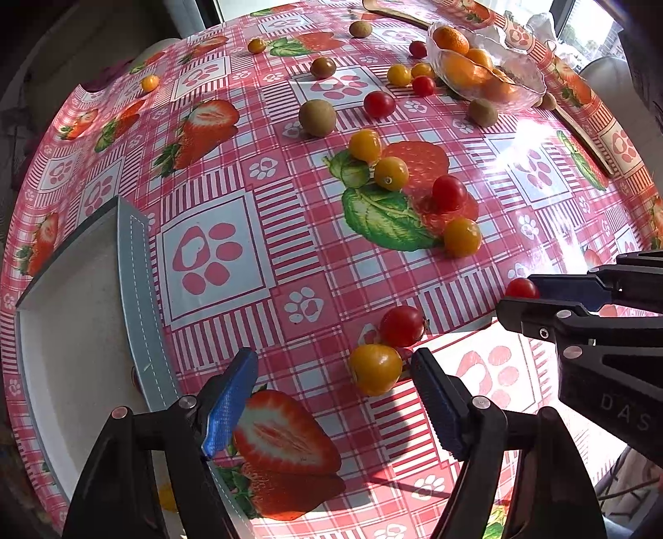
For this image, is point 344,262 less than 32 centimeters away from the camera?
Yes
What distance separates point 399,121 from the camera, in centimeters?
16.0 centimeters
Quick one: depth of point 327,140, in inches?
6.1 inches
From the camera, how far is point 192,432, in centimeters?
5.8 centimeters
